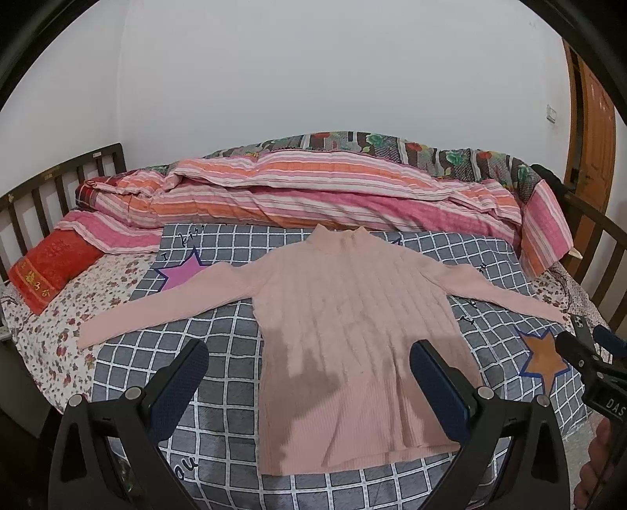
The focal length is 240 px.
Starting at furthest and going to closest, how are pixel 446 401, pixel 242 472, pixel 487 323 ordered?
pixel 487 323 → pixel 242 472 → pixel 446 401

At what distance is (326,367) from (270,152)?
0.58 m

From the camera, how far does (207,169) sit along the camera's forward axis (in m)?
0.59

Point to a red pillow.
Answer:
(51, 271)

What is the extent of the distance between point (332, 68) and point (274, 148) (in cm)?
37.5

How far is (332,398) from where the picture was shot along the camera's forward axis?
0.27m

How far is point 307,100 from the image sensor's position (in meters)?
0.67

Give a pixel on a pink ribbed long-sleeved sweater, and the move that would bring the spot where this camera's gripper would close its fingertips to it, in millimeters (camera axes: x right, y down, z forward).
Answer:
[353, 337], offset (65, 62, 220)

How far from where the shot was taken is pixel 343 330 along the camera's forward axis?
14.30 inches

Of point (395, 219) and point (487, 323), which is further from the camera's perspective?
point (395, 219)

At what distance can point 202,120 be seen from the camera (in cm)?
74.7

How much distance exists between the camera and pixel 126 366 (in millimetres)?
282

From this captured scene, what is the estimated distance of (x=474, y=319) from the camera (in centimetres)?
37.8

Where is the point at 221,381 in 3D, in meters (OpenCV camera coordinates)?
(-0.120, 0.148, 0.292)

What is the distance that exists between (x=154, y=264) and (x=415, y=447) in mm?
640

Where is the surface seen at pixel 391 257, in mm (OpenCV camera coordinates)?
(191, -38, 542)

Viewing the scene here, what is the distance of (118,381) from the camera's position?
0.26m

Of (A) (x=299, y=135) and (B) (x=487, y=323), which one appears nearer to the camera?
(B) (x=487, y=323)

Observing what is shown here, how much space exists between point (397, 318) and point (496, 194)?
571 millimetres

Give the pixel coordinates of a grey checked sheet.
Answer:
(220,353)
